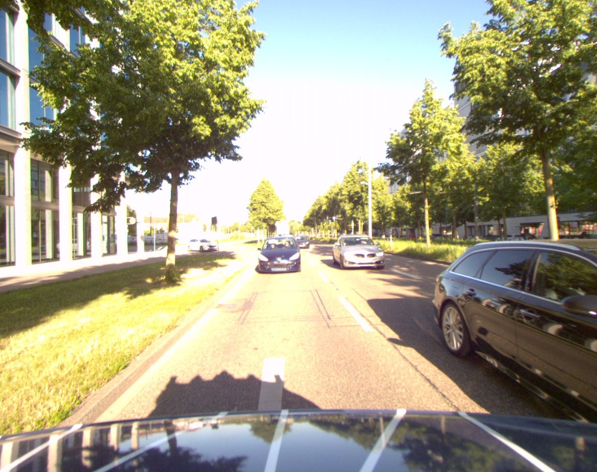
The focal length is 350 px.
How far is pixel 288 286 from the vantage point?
36.6 feet

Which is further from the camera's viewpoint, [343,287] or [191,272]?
[191,272]

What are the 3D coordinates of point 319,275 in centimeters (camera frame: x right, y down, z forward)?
(78, 153, 1332)

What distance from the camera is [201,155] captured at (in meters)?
12.5

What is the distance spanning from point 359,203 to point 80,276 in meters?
31.7

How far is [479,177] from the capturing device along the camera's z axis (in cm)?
3159

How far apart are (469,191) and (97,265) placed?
122ft

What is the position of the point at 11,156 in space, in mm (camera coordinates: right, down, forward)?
(-17553, -4865, 20424)

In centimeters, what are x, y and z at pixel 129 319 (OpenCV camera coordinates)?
(-322, 158, 643)

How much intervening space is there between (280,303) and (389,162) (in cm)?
1685

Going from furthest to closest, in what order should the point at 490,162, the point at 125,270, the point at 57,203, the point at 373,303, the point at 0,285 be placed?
the point at 490,162 > the point at 57,203 > the point at 125,270 > the point at 0,285 > the point at 373,303

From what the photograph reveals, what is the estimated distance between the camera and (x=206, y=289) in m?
9.93

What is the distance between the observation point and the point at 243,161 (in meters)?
13.8

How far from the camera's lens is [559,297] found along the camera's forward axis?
330cm

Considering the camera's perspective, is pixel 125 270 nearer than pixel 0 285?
No

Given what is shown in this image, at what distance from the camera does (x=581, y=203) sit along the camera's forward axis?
37.0 meters

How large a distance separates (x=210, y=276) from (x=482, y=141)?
437 inches

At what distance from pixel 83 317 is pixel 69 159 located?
17.0 ft

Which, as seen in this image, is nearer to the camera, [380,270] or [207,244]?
[380,270]

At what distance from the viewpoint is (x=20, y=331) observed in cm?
588

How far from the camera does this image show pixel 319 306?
800cm

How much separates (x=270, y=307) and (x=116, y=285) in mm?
6372

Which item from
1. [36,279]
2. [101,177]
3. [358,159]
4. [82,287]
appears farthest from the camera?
[358,159]
